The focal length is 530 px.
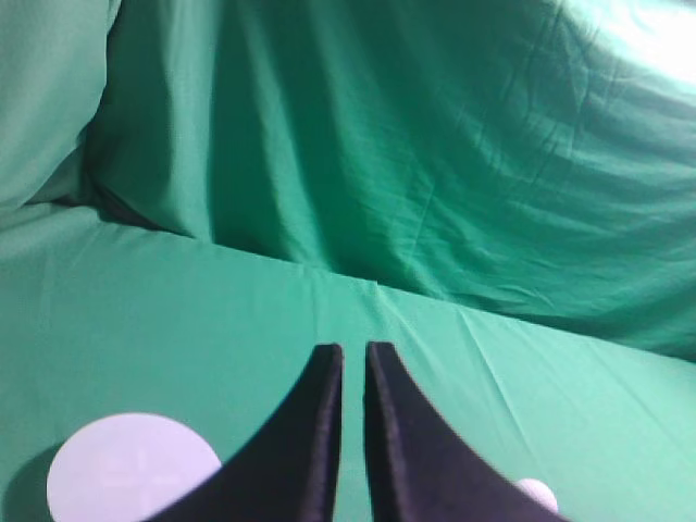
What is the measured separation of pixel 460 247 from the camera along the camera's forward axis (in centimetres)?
81.8

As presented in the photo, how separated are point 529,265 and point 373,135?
32.4 centimetres

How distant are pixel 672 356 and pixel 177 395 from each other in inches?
32.09

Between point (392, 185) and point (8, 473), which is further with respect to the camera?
point (392, 185)

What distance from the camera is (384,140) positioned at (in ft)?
2.427

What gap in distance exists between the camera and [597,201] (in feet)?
2.597

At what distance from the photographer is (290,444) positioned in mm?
77

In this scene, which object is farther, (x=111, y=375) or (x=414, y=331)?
(x=414, y=331)

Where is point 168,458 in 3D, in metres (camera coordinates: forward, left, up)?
(0.390, 0.130, -0.156)

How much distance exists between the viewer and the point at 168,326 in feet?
1.776

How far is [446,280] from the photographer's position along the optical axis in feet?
2.744

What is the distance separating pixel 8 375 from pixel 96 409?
0.243 feet

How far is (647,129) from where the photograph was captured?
74.3 centimetres

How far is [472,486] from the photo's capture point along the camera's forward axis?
2.66 inches

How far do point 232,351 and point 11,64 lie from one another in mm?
337

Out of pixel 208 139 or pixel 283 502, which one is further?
pixel 208 139

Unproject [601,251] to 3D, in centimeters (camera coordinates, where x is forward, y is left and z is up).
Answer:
(83.0, -39.1, -1.4)

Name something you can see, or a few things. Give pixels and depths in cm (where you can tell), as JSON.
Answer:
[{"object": "ball", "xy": [537, 495]}, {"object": "flat pale round plate", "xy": [128, 468], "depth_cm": 37.1}]
